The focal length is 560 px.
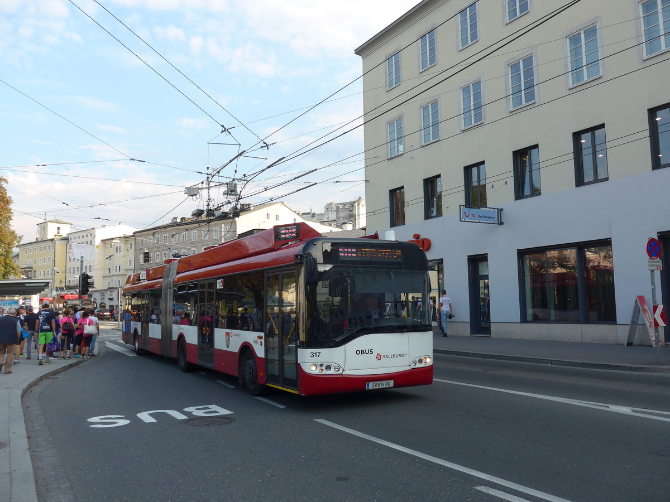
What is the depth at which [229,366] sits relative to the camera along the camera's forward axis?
37.0 ft

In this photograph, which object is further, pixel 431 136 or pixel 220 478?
pixel 431 136

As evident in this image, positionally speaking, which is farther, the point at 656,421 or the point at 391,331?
the point at 391,331

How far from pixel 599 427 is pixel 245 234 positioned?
27.0 feet

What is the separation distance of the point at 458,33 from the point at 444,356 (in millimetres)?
14269

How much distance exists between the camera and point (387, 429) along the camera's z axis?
23.2ft

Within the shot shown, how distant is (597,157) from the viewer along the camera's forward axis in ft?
59.9

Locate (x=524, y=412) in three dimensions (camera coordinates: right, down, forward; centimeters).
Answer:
(267, 228, 787)

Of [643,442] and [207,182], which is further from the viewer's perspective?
[207,182]

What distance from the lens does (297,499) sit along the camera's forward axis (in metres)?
4.68

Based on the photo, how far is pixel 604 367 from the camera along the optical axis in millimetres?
12828

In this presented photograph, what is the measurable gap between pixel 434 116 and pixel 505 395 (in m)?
17.9

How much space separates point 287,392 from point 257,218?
207 ft

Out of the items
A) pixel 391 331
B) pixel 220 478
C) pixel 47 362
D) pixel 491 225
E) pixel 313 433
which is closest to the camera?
pixel 220 478

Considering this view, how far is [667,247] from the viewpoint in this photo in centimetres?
1631

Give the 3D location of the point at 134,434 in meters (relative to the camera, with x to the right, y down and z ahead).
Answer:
(-2.62, 2.41, 7.32)

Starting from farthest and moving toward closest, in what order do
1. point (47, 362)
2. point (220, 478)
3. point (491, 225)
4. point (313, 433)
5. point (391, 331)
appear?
point (491, 225) > point (47, 362) > point (391, 331) > point (313, 433) > point (220, 478)

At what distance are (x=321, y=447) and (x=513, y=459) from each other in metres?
2.07

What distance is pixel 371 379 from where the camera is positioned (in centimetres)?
838

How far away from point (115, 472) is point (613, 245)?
1629cm

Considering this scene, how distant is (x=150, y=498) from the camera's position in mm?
4848

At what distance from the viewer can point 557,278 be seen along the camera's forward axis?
19422mm

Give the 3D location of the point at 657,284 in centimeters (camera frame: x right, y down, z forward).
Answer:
(943, 97, 1633)
